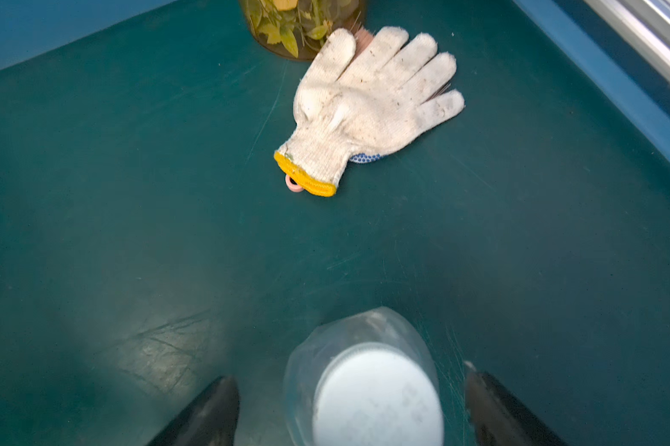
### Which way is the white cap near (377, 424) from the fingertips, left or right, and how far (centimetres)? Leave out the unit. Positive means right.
0.8

